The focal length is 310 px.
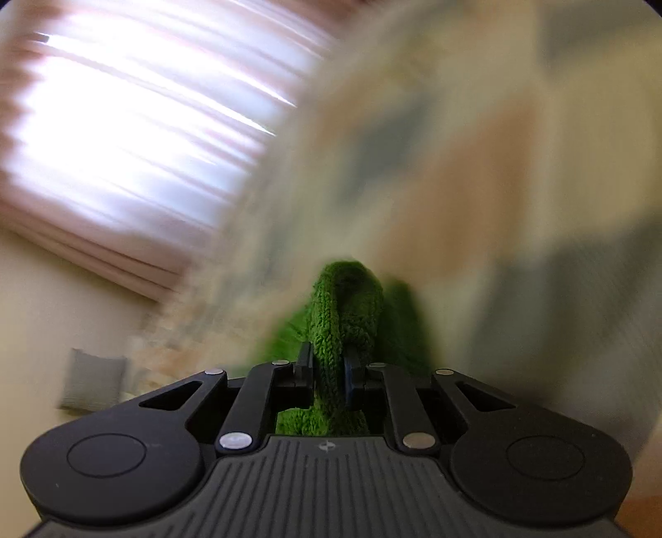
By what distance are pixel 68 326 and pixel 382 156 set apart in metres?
2.212

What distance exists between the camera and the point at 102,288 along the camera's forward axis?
6.274ft

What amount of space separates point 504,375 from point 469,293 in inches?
2.10

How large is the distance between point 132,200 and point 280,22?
4.697ft

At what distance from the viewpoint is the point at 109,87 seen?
1.209 meters

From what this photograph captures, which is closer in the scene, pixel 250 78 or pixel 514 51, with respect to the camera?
pixel 514 51

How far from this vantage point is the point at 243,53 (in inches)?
51.30

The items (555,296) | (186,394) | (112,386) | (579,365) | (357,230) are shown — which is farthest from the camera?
(112,386)

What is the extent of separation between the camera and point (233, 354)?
546 mm

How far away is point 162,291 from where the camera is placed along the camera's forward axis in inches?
82.96

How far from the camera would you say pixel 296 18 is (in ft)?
4.004

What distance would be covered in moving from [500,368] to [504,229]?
0.080 metres

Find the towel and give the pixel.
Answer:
(347, 314)

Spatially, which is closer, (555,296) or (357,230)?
(555,296)

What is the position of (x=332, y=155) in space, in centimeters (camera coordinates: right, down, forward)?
(0.4, -17.3, 39.7)

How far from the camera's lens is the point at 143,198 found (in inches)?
66.92

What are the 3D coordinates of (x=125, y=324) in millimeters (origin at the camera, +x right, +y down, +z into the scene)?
(-1464, 303, 1843)

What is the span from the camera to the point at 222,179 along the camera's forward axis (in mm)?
1751
